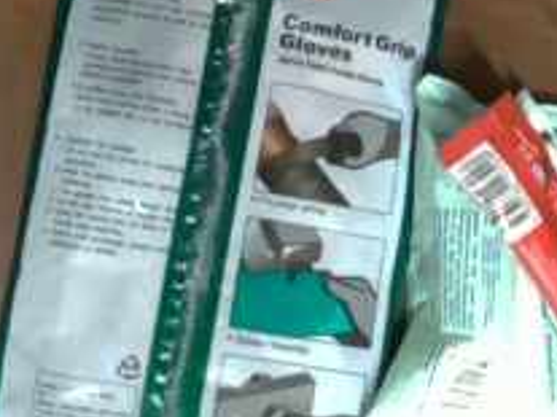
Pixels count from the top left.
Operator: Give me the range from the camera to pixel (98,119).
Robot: I'd say 30 cm.
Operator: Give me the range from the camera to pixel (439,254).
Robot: I'd say 30 cm.
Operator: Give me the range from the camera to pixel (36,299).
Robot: I'd say 29 cm.
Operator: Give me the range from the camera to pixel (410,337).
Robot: I'd say 31 cm.
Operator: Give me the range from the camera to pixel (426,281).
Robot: I'd say 31 cm.
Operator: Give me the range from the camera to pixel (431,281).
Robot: I'd say 30 cm.
